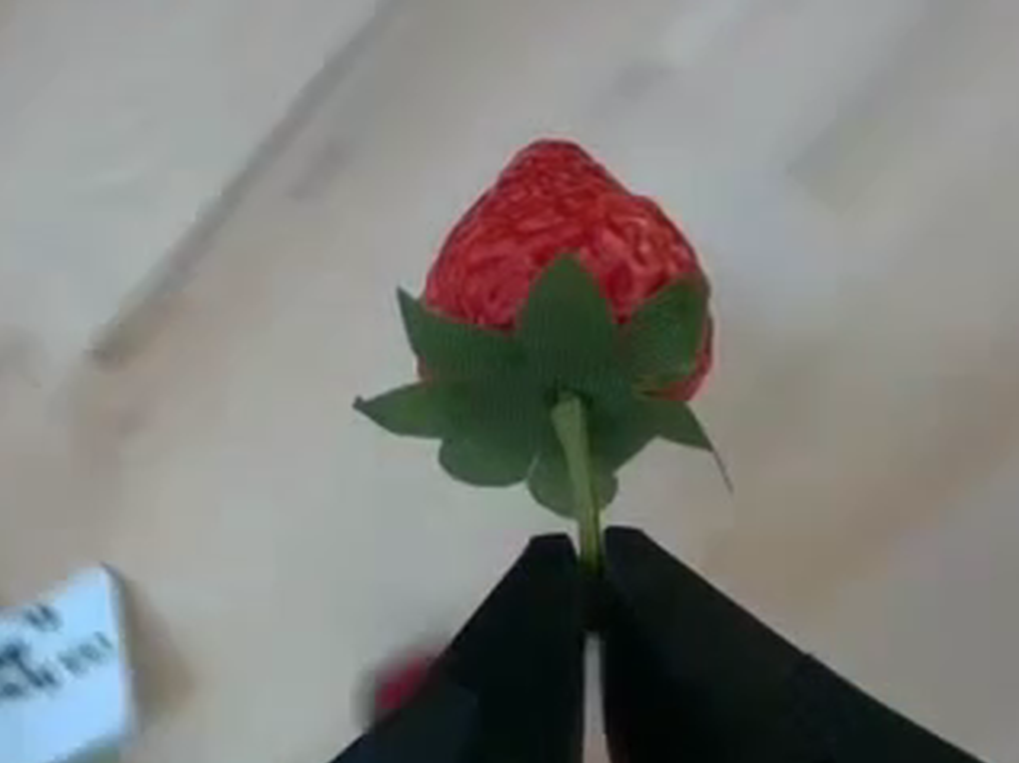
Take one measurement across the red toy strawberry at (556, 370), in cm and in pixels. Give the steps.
Actual size ≈ 3.5 cm
Endpoints: (471, 482), (669, 222)
Size in the image = √((669 - 471)² + (482 - 222)²) = 327 px
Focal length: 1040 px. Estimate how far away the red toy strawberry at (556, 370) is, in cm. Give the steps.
Distance from the camera = focal length × actual size / size in the image = 1040 × 3.5 / 327 = 11.1 cm
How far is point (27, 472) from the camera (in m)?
0.22
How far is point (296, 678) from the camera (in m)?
0.20
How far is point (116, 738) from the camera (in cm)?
19.8
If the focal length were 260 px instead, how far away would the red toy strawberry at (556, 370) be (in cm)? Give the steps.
Distance from the camera = focal length × actual size / size in the image = 260 × 3.5 / 327 = 2.8 cm
